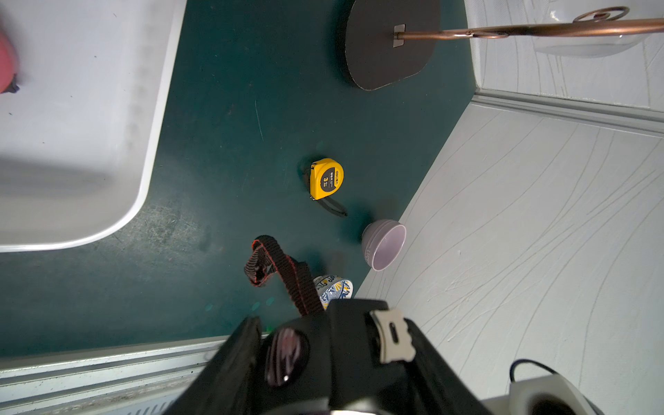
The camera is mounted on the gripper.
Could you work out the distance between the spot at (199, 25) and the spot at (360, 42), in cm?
19.0
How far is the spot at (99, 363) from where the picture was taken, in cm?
27.8
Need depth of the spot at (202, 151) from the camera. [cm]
25.5
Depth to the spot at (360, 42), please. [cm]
30.3
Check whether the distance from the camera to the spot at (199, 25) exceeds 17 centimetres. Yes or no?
yes
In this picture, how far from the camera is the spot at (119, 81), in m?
0.192
